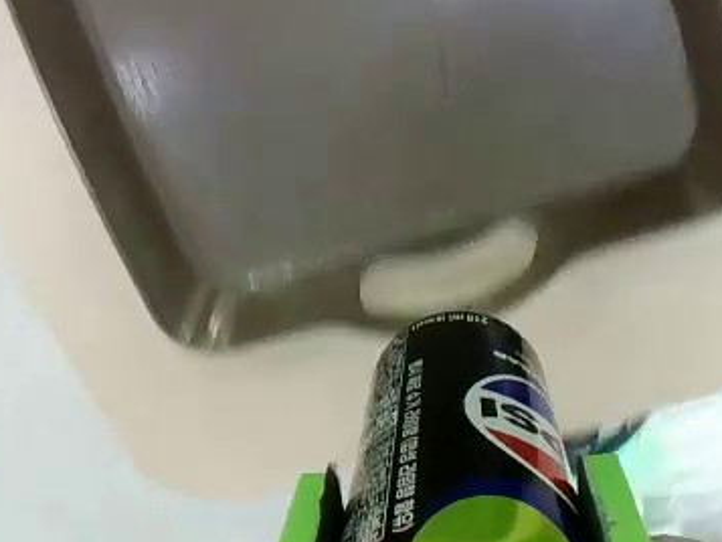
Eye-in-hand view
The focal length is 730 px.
The slim black can at pixel x=458, y=468 lies at a distance from the point at x=5, y=79 of about 33 cm.
The actual distance between the point at x=164, y=73 and the point at x=654, y=488 is close to 49 cm.
The point at x=559, y=215 is at a depth of 31 cm.
The estimated depth of the point at x=549, y=83 from the camera is 29 cm.
Between the slim black can at pixel x=458, y=468 and the point at x=89, y=385, the one more in the foreground is the slim black can at pixel x=458, y=468.
The point at x=164, y=73 sits 32 cm from the camera.
From the camera's viewpoint, the farther of the point at x=654, y=488 and the point at x=5, y=79 is the point at x=654, y=488.
The real-world distance between the point at x=549, y=83 and the point at x=89, y=160 is approximately 21 cm.
